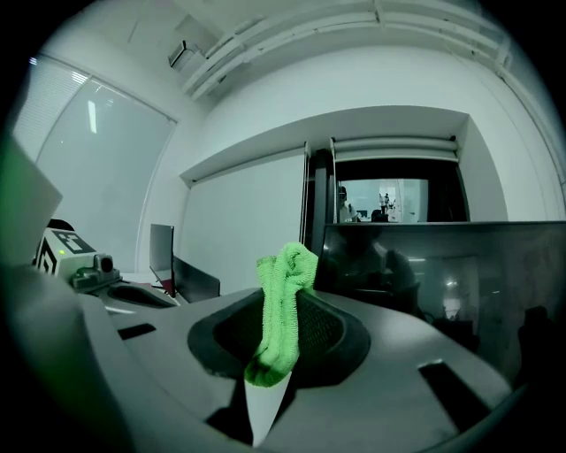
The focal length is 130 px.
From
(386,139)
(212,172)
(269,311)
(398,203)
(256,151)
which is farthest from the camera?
(212,172)

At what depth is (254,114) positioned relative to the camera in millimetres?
739

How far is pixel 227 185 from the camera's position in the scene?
3.040 ft

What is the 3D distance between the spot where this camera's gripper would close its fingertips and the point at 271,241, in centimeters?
56.7

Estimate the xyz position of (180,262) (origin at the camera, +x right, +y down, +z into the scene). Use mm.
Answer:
(-671, 250, 731)

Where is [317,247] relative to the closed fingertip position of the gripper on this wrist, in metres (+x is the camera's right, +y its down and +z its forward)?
(0.171, 0.062, 0.537)

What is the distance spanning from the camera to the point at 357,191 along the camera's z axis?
27.86 inches

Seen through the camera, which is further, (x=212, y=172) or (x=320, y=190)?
(x=212, y=172)

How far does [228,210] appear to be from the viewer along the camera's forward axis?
865 millimetres

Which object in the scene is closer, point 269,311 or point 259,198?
point 269,311

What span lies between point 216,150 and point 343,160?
2.805 ft

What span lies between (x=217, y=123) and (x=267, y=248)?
1245mm

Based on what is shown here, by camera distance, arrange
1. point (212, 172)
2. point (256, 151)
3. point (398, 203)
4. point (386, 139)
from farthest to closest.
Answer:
point (212, 172)
point (256, 151)
point (398, 203)
point (386, 139)

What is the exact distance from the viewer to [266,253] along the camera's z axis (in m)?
0.667

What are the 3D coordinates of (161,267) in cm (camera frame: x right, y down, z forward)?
(-68.3, 24.4, 57.4)

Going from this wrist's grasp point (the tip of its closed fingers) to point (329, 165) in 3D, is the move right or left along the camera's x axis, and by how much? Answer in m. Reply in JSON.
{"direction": "right", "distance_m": 0.265}

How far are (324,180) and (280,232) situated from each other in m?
0.358

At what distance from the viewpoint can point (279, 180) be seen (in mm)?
718

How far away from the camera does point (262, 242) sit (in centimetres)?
69.2

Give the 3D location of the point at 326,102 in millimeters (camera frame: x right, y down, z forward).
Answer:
(206, -585, 495)

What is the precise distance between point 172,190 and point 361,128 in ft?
5.314

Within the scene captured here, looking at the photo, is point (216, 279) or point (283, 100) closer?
point (216, 279)

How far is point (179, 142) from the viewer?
42.82 inches

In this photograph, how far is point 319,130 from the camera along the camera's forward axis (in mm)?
584

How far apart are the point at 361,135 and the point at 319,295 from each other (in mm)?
777

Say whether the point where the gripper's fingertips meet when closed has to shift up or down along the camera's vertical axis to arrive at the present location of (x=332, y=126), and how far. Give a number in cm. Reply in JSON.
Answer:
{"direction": "up", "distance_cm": 52.7}

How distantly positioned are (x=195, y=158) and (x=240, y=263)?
102.0cm
